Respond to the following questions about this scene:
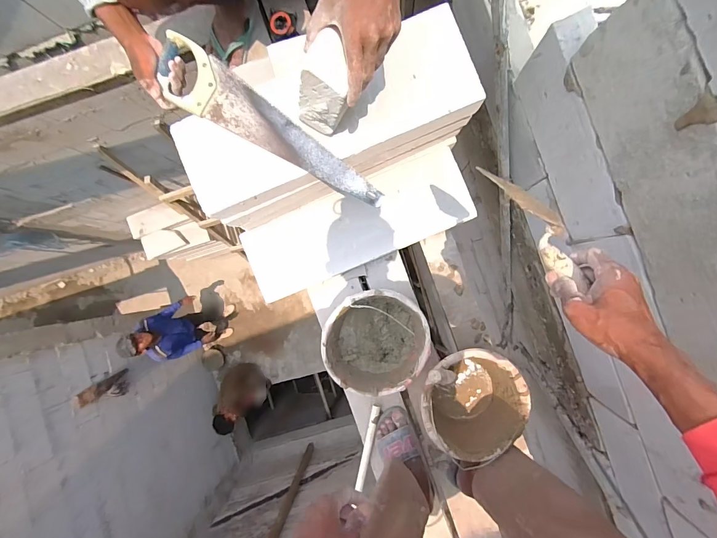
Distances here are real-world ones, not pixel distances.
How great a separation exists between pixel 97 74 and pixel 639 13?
56.33 inches

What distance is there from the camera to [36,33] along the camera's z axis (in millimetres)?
1259

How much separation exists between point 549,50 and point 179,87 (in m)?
0.731

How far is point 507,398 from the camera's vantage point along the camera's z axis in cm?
88.3

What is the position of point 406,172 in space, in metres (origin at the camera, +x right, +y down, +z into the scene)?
(0.122, -0.247, 0.887)

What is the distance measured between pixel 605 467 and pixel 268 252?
117.3 centimetres

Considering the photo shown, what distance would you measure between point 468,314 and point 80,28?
170.0 cm

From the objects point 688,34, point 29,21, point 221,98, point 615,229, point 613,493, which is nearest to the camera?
point 688,34

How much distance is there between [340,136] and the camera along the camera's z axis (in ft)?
2.235

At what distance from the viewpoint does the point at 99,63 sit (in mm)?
1119

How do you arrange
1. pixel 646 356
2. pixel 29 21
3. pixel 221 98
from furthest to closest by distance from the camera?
pixel 29 21 → pixel 221 98 → pixel 646 356

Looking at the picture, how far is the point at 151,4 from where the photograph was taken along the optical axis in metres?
0.676

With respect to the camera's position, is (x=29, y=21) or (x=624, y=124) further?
(x=29, y=21)

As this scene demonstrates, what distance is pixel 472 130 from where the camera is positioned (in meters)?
1.202

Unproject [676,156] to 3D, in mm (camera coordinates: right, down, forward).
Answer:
(428, -152, 468)

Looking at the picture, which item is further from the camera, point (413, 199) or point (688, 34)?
point (413, 199)

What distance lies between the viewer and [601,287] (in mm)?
399

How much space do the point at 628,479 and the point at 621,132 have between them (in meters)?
0.918

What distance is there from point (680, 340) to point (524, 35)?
74.4cm

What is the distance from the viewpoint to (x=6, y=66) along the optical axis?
1333 millimetres

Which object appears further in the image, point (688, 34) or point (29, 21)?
point (29, 21)

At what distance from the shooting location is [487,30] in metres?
0.890

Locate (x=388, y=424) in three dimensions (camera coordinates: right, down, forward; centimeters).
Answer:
(8.4, 43.6, 97.3)
